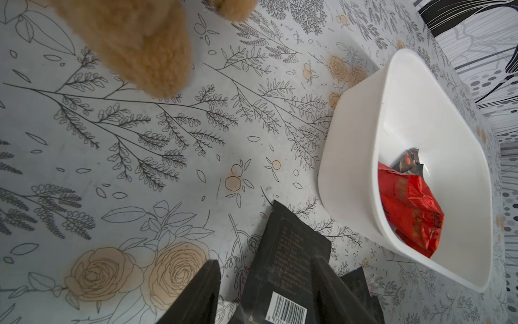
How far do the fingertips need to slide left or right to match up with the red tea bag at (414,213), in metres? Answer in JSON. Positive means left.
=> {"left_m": -0.154}
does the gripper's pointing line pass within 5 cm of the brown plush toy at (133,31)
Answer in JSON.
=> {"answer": false}
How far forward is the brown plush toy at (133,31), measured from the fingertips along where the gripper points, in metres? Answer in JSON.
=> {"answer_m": 0.028}
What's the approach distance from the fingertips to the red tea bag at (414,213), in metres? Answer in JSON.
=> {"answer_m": 0.080}
